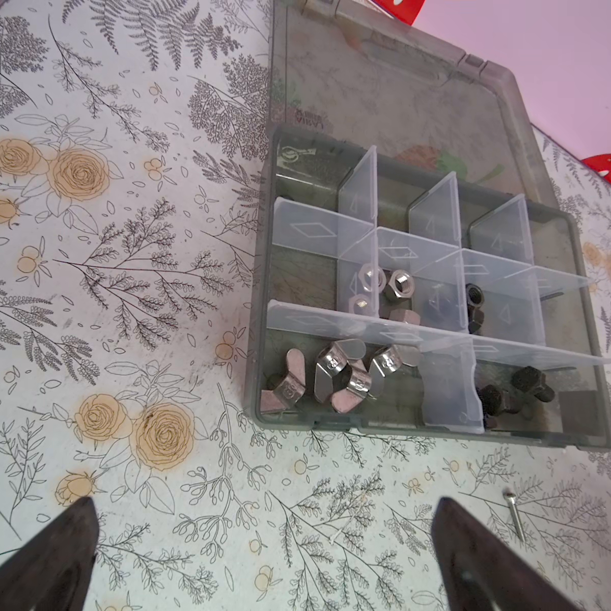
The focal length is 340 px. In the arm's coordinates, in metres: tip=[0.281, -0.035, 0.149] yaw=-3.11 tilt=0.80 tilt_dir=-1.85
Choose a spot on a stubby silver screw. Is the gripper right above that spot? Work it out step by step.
Stubby silver screw: pixel (510, 495)
Where the gripper would land: (205, 461)
Gap right in the picture ~ 0.248 m
Gap up in the picture ~ -0.031 m
Picture right, in the arm's axes = (cos(yaw), sin(yaw)) = (cos(-3.11), sin(-3.11)) = (-1.000, -0.032)
Picture up, in the arm's axes = (-sin(yaw), cos(yaw)) = (0.032, -1.000)
Move = gap right * picture right + gap up * picture up = 0.248 * (-1.000, -0.032) + (-0.031) * (0.032, -1.000) = (-0.249, 0.023) m
Goal = tip + move = (0.281, -0.035) + (-0.249, 0.023) = (0.032, -0.012) m
Length of the move = sqrt((-0.249)**2 + 0.023**2) = 0.250 m
Lined up (within 0.02 m)? 0.250 >= 0.02, so no
